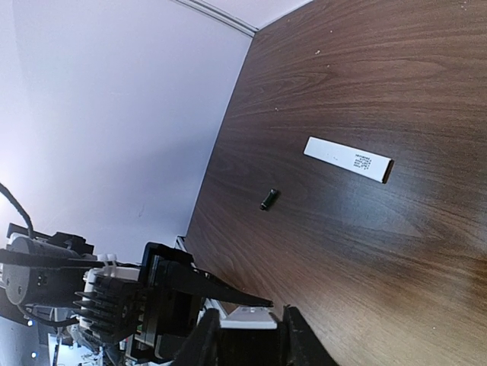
The flat white strip is at a depth of 31.1 centimeters.
The flat white strip is roughly 2.9 centimeters across.
